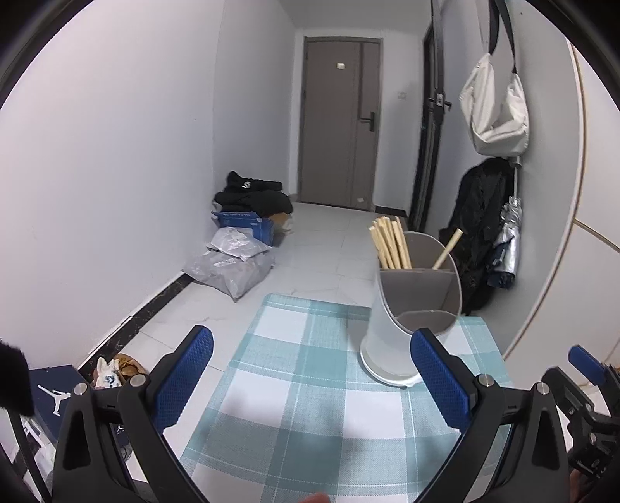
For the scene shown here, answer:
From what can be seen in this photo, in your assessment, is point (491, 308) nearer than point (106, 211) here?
Yes

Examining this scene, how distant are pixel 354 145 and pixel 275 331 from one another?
2.39 meters

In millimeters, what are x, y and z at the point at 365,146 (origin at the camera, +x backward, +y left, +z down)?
(-2232, -588, -1234)

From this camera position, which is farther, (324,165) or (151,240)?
(324,165)

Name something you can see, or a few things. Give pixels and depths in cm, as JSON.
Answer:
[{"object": "white utensil holder", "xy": [403, 340], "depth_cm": 23.6}, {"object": "teal checked mat", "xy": [310, 387], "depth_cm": 27.8}, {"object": "blue box", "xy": [244, 224], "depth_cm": 133.3}, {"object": "single stick", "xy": [448, 248], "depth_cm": 27.0}]

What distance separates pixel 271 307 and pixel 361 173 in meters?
2.31

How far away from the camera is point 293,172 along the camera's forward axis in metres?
2.53

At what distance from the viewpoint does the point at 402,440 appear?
0.20 m

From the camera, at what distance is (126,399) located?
4.8 cm

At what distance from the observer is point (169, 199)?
0.94 m

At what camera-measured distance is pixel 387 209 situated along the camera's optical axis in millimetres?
2480

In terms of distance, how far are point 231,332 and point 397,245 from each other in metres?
0.80

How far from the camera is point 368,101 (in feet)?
6.51

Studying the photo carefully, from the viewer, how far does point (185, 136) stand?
92.0cm

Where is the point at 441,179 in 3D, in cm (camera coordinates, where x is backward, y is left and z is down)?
(-110.2, -72.1, -46.1)

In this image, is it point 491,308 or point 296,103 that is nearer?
point 491,308

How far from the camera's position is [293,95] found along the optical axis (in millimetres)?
2084

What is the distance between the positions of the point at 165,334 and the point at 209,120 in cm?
110.4
